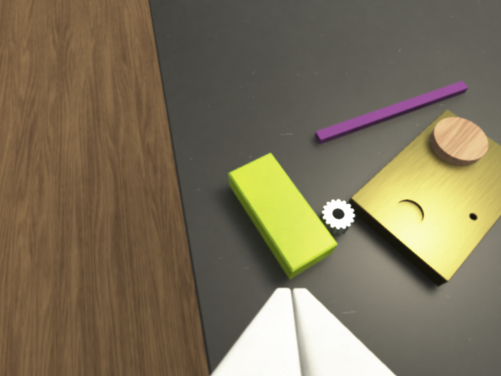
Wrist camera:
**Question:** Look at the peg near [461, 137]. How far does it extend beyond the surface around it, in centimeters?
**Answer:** 0.9

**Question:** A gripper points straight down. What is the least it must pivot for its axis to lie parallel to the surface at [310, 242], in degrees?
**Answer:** 90

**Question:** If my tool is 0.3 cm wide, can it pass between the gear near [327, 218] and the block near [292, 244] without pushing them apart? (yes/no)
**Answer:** Yes.

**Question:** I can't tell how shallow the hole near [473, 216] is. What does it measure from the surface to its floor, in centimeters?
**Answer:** 0.6

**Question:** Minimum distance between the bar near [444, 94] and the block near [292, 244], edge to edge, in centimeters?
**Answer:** 4.9

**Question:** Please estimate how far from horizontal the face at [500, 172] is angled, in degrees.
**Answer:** 0

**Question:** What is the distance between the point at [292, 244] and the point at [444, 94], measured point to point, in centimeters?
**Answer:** 21.7

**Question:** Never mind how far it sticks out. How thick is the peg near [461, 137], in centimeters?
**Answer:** 4.4

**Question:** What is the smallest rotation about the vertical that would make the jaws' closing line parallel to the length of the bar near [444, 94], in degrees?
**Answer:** 25

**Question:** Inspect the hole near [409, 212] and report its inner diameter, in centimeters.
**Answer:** 2.2

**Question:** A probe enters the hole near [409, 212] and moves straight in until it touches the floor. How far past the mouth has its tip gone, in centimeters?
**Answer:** 0.4

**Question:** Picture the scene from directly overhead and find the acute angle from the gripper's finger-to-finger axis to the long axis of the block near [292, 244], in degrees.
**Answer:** 58

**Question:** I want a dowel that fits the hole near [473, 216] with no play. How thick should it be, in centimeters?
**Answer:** 0.6

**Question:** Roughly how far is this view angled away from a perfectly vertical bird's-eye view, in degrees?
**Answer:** 30

